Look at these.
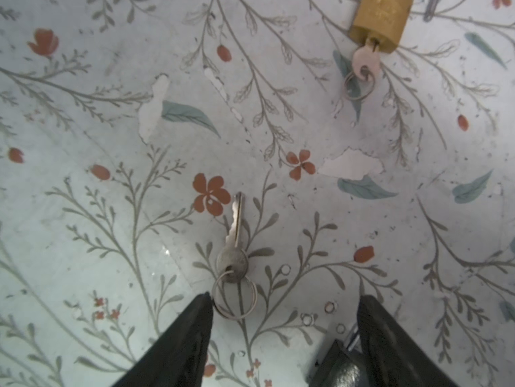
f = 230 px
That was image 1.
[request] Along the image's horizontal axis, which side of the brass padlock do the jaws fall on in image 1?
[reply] Left
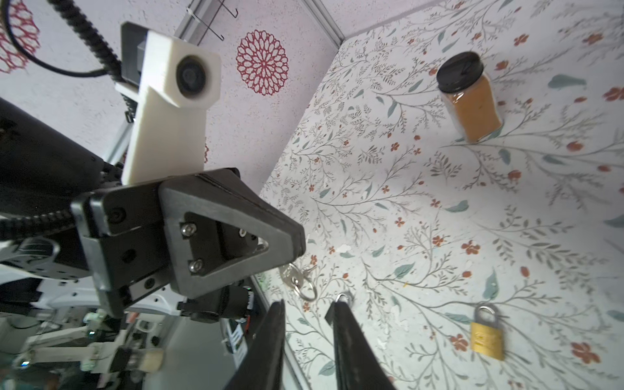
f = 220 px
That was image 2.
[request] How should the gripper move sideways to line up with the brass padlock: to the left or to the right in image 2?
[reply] Right
